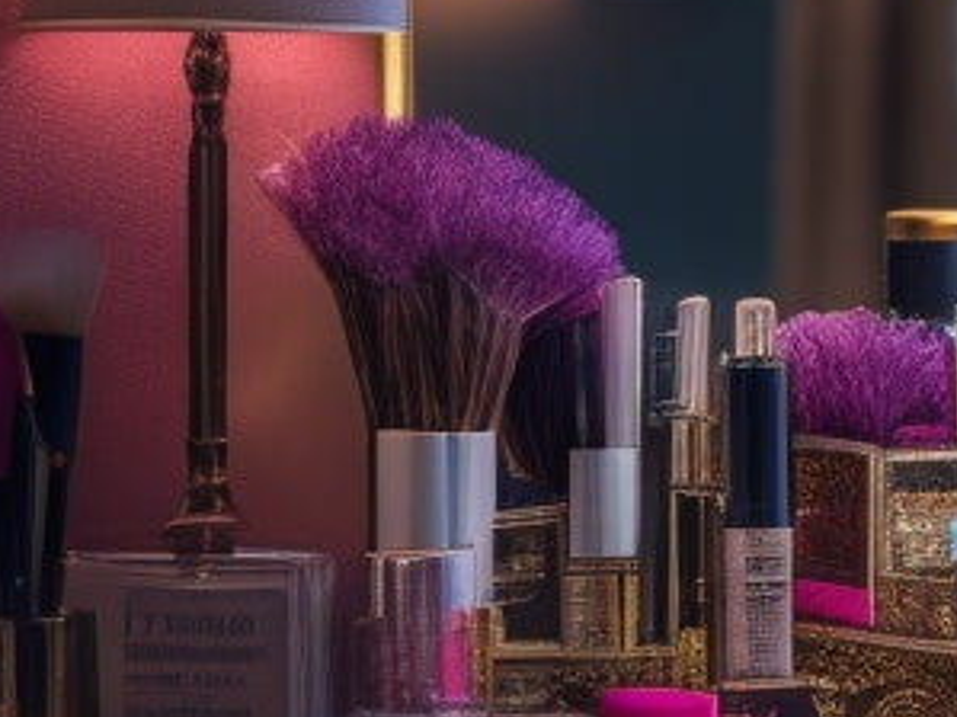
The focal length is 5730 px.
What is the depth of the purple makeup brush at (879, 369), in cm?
159.1
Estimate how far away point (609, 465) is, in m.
1.482
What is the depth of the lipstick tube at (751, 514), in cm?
148.6
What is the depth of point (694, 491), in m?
1.491
